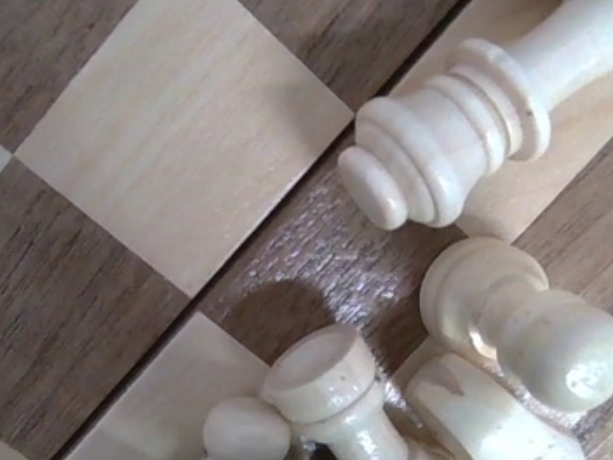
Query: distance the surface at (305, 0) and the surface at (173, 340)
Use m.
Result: Around 0.045 m.
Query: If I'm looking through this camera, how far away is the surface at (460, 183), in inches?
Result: Around 2.9 in.
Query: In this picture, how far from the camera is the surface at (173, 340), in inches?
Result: Around 3.4 in.
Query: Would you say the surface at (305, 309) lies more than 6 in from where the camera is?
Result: No.
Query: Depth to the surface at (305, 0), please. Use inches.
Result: Around 3.3 in.
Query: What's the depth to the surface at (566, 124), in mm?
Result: Around 95 mm.
